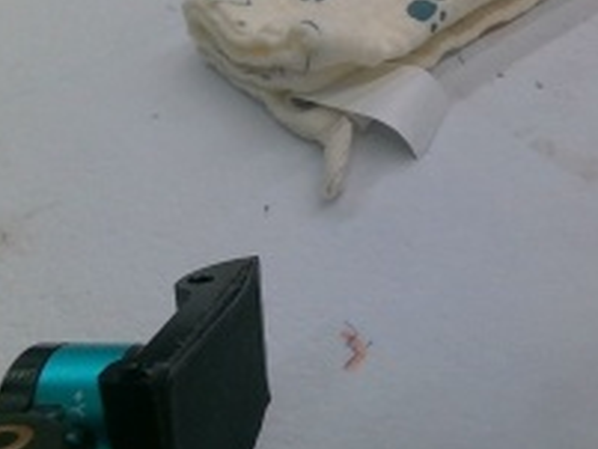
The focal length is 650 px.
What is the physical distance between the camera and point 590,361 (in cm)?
14.5

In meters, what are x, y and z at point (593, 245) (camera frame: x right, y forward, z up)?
(0.082, 0.169, -0.006)

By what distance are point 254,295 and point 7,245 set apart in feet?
0.39

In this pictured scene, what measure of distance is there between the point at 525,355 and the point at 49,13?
229mm

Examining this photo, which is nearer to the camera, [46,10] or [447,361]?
[447,361]

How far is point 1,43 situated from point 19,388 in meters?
0.22

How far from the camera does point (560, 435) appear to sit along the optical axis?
0.438 ft

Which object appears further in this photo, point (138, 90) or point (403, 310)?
point (138, 90)

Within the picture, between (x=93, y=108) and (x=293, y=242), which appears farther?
(x=93, y=108)

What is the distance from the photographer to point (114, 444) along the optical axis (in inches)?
2.84

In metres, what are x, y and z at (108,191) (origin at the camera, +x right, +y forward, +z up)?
(-0.055, 0.203, 0.009)

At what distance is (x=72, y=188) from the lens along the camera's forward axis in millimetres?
206

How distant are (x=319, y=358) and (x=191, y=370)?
0.08 meters

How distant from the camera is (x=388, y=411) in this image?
143mm

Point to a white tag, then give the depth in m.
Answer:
(400, 102), 0.203 m

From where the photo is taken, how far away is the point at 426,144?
203 mm

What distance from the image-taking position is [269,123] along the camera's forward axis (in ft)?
0.72

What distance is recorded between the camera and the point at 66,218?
0.647 ft
